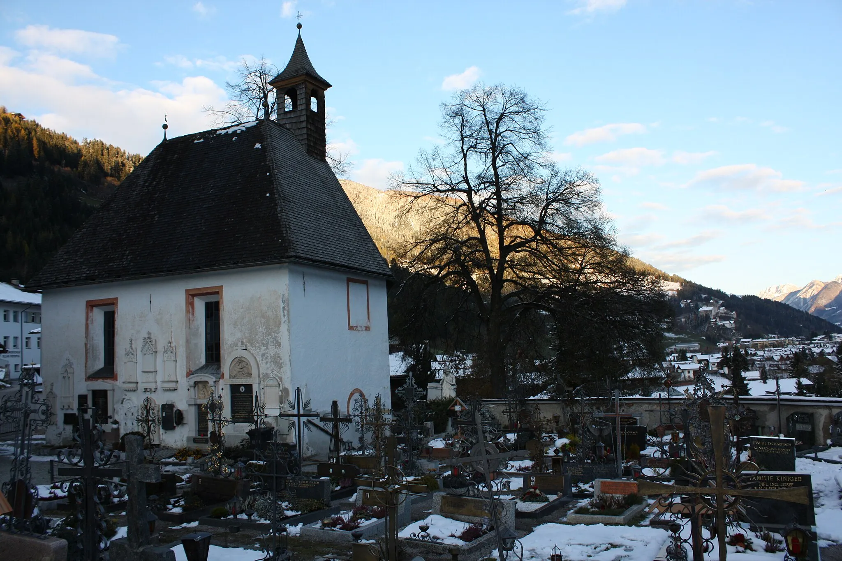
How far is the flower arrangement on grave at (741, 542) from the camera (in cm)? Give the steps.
Endpoints: (732, 534), (753, 551)
Real size ≈ 33.4 cm
Size in pixels = √((753 - 732)² + (551 - 534)²) = 27 px
Focal length ≈ 640 px
Depth = focal length · real size / size in pixels = 640 · 33.4 / 27 = 791.7 cm
